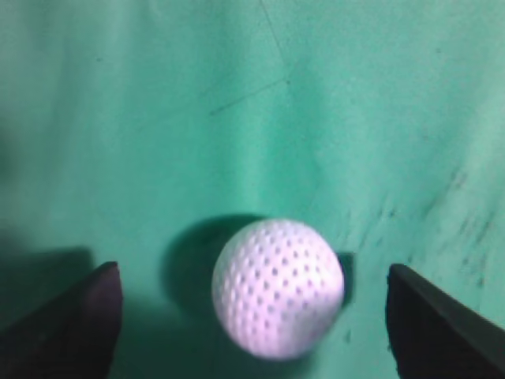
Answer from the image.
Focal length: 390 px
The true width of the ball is 1.5 inches.
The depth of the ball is 4.3 inches.
